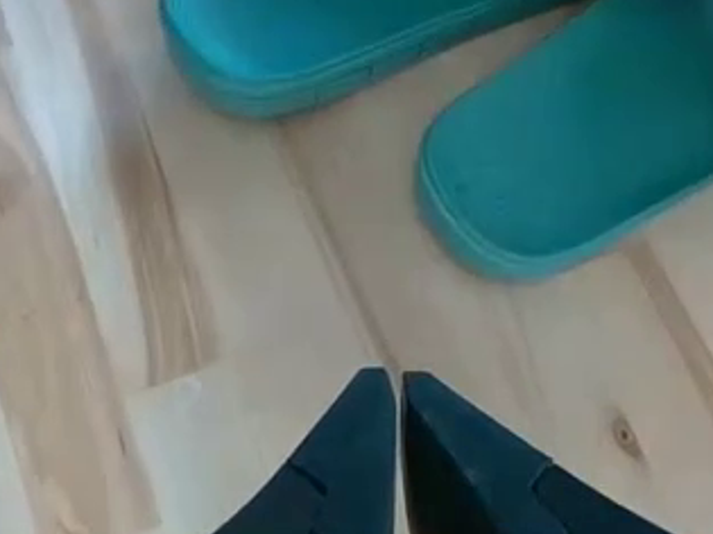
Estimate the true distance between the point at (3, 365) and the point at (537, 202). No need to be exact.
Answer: Somewhere around 22 centimeters.
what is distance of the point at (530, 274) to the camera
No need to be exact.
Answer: 29 centimeters.
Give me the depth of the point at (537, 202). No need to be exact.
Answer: The depth is 30 centimeters.
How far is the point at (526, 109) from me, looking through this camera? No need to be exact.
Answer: About 31 centimeters.
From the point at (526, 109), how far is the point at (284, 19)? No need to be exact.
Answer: It comes to 11 centimeters.
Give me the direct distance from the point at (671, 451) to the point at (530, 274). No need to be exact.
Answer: It comes to 9 centimeters.
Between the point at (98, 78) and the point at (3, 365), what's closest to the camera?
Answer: The point at (3, 365) is nearer.
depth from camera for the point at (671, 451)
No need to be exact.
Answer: Its depth is about 28 centimeters.
